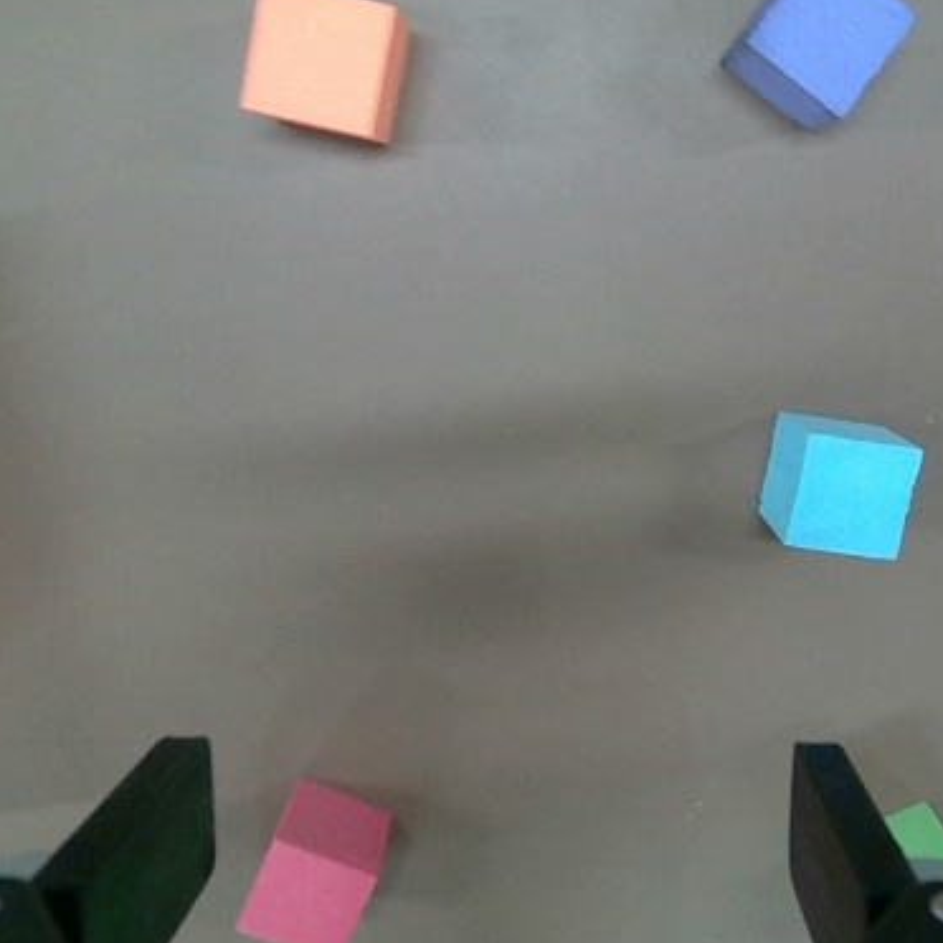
Measured from the camera, the pink cube at (320, 870) is 20 inches away.
The lateral and vertical move bringing the gripper in line with the blue block at (827, 29) is 5 inches to the right and 8 inches up.
Before approaching the pink cube at (320, 870), the arm must first move 5 inches to the left and 9 inches down.
Counting only the direction the gripper points, the blue block at (827, 29) is ahead of the jaw tips by 12 inches.
